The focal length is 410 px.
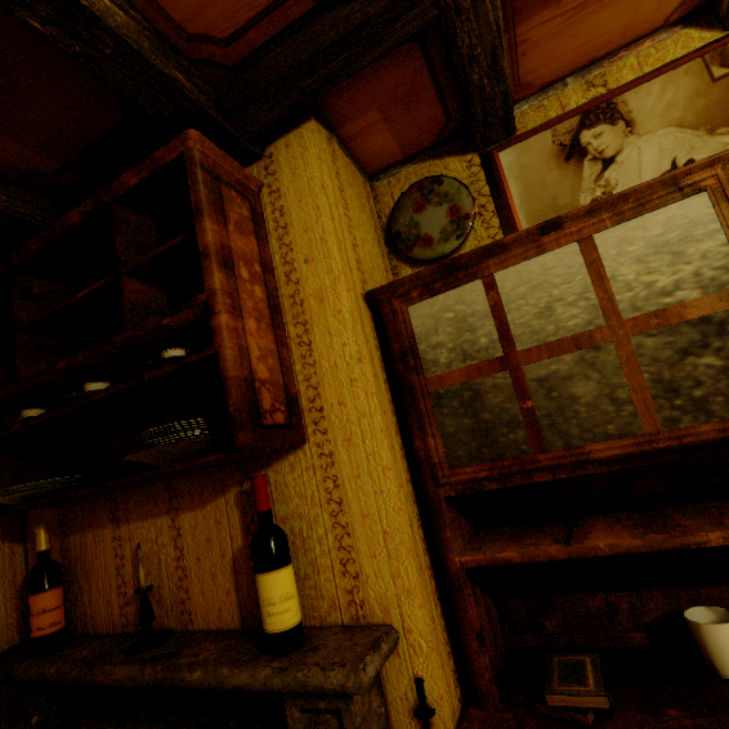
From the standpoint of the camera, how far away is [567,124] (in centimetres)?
162

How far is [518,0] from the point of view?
1.30 meters

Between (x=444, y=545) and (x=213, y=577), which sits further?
(x=213, y=577)

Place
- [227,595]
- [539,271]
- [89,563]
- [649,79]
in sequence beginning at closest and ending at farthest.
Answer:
[539,271] < [227,595] < [649,79] < [89,563]

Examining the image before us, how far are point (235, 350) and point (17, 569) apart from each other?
167cm

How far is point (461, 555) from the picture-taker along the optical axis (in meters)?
1.19

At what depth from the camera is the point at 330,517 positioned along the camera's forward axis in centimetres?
123

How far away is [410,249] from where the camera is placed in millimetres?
1800

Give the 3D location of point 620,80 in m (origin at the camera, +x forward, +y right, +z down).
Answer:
(1.57, 0.94, -1.05)

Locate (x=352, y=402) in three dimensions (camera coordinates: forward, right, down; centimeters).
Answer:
(125, -4, 12)

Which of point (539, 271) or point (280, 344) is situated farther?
point (280, 344)

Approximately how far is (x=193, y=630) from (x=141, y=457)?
713 mm

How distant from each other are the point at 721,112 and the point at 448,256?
0.98m

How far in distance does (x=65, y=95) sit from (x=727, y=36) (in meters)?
2.15

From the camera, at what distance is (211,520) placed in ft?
4.64

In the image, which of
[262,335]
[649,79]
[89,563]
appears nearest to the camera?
[262,335]

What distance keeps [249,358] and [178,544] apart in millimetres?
818

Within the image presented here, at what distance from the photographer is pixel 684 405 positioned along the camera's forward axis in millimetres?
973

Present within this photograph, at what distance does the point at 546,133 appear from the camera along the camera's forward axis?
5.39 ft

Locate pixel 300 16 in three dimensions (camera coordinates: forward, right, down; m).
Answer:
(1.19, -0.18, -0.99)

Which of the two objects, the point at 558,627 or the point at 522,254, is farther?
the point at 558,627

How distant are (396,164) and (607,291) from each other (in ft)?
3.95

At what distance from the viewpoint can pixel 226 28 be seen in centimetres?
117
